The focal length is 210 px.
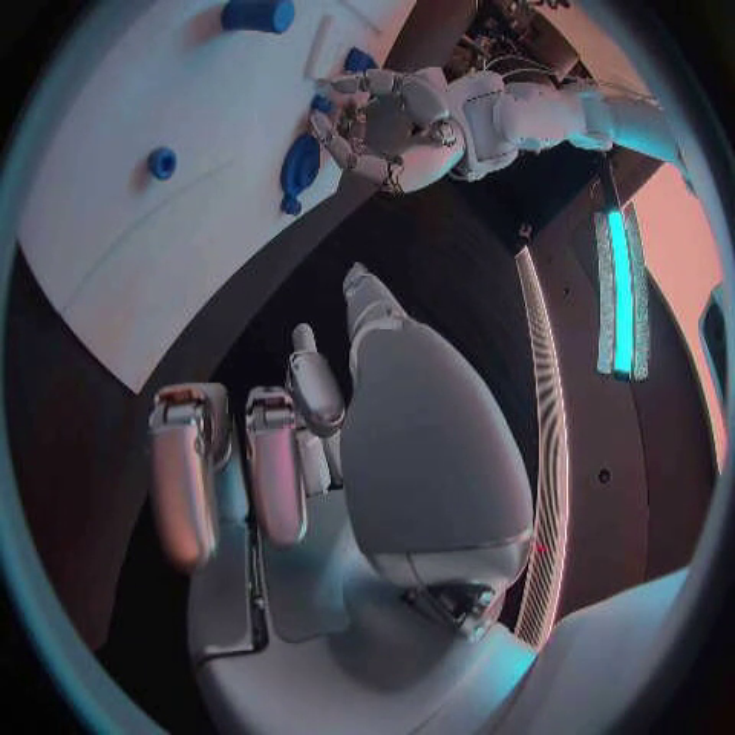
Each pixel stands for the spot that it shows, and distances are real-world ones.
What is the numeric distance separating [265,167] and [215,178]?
6.1cm

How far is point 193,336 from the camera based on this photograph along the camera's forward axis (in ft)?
0.625

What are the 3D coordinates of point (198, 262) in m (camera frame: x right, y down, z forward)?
(-0.145, -0.074, 0.139)

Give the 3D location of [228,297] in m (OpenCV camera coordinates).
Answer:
(-0.173, -0.072, 0.229)

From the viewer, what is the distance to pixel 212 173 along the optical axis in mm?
101

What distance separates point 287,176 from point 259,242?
0.240 feet

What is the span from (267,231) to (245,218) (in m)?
0.053

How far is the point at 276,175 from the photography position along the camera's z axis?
0.170 m

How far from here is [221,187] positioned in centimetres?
11.8

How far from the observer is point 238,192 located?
138 millimetres

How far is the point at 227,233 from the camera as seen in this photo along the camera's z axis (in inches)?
6.17

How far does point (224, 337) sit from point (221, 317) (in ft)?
0.130

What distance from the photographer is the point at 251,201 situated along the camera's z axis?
162 mm

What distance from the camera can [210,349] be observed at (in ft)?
0.789

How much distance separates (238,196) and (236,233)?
3.5 centimetres

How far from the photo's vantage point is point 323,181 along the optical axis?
0.277 metres

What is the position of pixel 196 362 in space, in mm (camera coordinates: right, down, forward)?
(-215, -5, 218)
